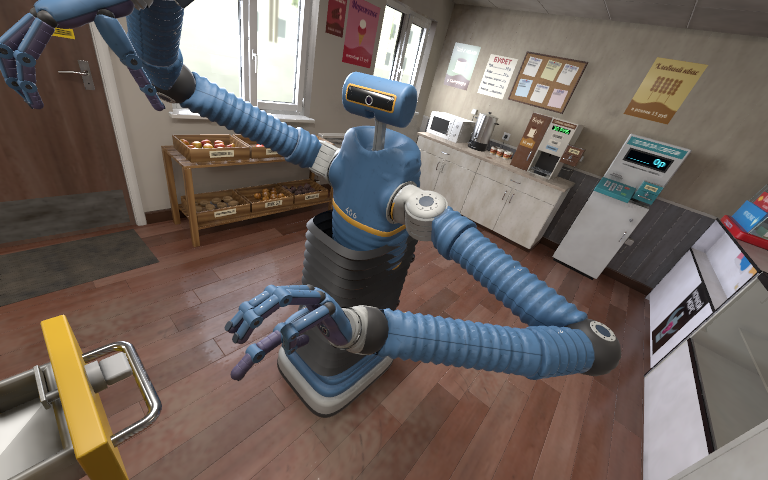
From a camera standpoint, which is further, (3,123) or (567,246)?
(567,246)

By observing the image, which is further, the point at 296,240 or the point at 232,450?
the point at 296,240

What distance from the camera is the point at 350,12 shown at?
103.95 inches

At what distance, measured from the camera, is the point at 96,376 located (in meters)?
0.25

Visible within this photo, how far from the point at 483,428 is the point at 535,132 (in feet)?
9.09

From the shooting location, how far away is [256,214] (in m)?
2.42

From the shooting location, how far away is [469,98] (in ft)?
12.29

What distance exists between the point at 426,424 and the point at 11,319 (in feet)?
6.82

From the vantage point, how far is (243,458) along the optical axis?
3.812 feet

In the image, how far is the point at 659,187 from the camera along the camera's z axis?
2585 mm

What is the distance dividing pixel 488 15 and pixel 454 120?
3.945 ft

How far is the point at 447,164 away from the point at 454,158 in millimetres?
116

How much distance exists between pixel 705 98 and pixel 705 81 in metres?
0.14

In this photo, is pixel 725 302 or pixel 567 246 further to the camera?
pixel 567 246

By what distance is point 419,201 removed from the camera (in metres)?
0.88

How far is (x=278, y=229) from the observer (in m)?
2.60

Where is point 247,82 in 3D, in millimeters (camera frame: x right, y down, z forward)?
(-1107, -1278, 2375)

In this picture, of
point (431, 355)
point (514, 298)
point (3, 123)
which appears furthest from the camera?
point (3, 123)

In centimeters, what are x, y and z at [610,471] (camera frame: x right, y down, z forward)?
(111.5, 114.0, 144.2)

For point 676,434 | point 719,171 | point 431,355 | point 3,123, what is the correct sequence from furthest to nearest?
1. point 719,171
2. point 3,123
3. point 676,434
4. point 431,355

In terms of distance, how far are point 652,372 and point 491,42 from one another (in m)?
3.56

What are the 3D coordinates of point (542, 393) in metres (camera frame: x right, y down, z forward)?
(0.943, 0.914, 1.743)

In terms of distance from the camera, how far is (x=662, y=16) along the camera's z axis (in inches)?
91.97
